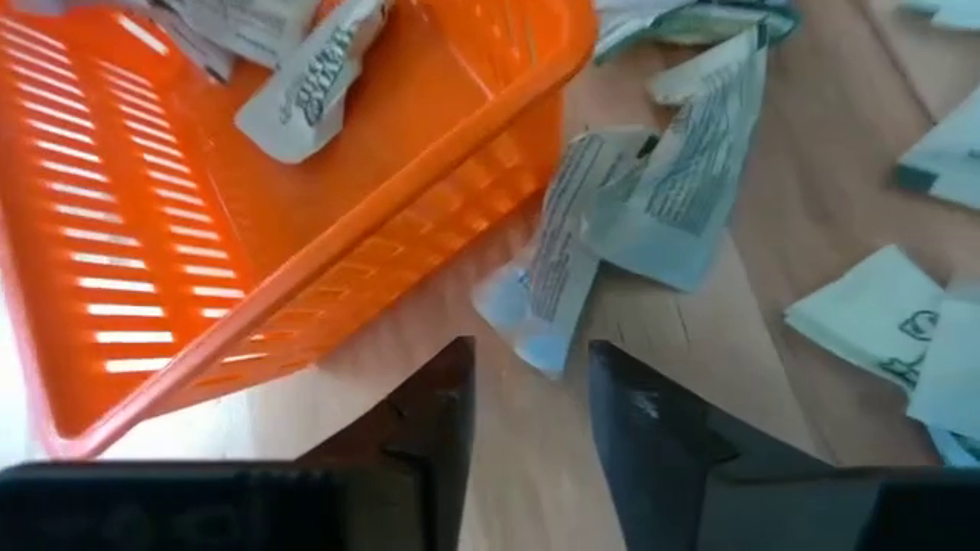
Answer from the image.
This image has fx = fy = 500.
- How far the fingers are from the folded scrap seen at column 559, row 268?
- 0.022 meters.
